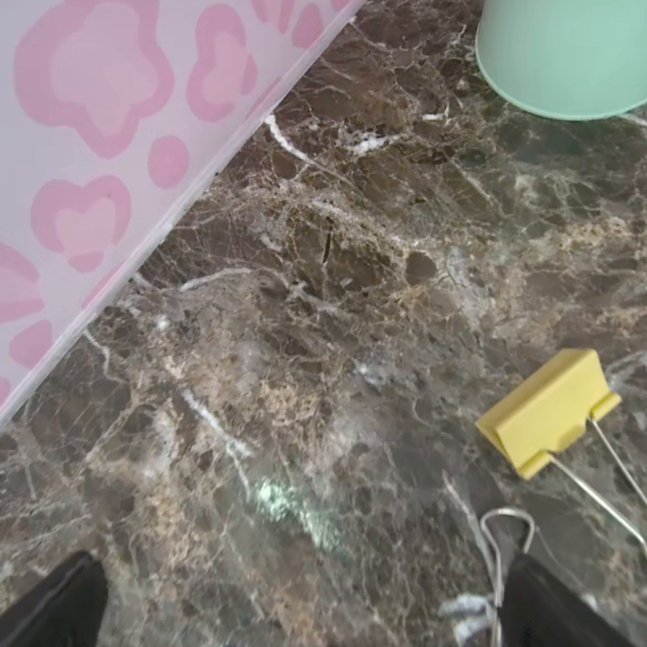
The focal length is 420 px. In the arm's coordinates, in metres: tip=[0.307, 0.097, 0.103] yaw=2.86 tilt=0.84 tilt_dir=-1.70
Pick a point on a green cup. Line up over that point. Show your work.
Green cup: pixel (587, 36)
Going straight down, the gripper lands at: (334, 543)
Gap right in the picture ≈ 0.119 m
Gap up in the picture ≈ 0.187 m
Picture right, in the arm's axes = (cos(yaw), sin(yaw)) = (cos(2.86), sin(2.86)) = (-0.961, 0.278)
Picture up, in the arm's axes = (-sin(yaw), cos(yaw)) = (-0.278, -0.961)
Move = gap right · picture right + gap up · picture up = 0.119 · (-0.961, 0.278) + 0.187 · (-0.278, -0.961) = (-0.166, -0.147) m
New position = tip + move = (0.307, 0.097) + (-0.166, -0.147) = (0.141, -0.050) m
Distance to move = √((-0.166)² + (-0.147)²) = 0.222 m
Lined up to begin with (within 0.02 m)? 0.222 ≥ 0.02, so no
